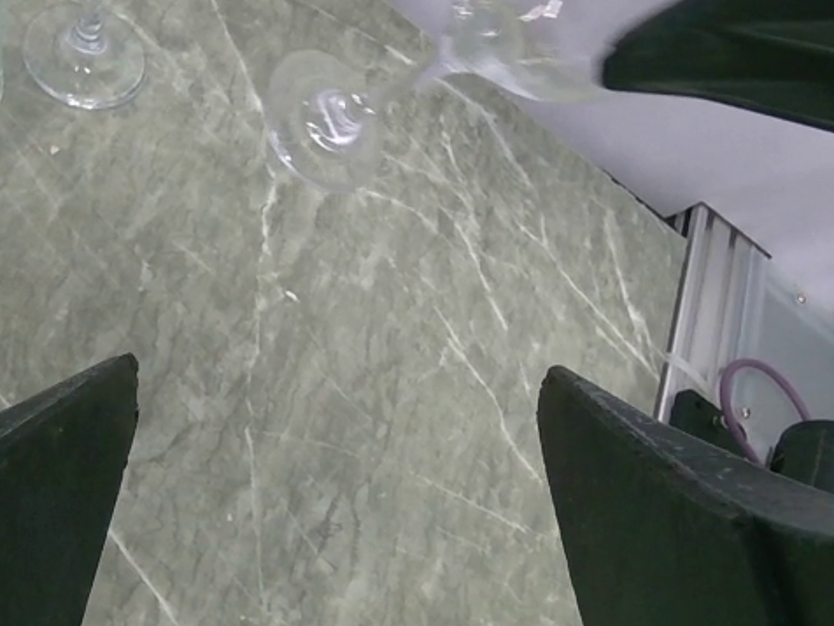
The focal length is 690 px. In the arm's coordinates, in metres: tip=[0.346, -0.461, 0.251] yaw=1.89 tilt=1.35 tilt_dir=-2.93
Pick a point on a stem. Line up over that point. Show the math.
Stem: at (88, 35)
Going straight down, the gripper lands at: (154, 509)
Gap right in the image ≈ -0.080 m
Gap up in the image ≈ 0.258 m
Image right, in the arm's axes = (cos(yaw), sin(yaw)) = (cos(1.89), sin(1.89)) = (-0.314, 0.949)
Image up, in the arm's axes = (-sin(yaw), cos(yaw)) = (-0.949, -0.314)
Move = gap right × image right + gap up × image up = -0.080 × (-0.314, 0.949) + 0.258 × (-0.949, -0.314) = (-0.220, -0.157) m
Goal = tip + move = (0.346, -0.461) + (-0.220, -0.157) = (0.126, -0.618) m
Distance to move = √((-0.220)² + (-0.157)²) = 0.270 m
Lined up before moving (within 0.02 m)? 0.270 ≥ 0.02, so no
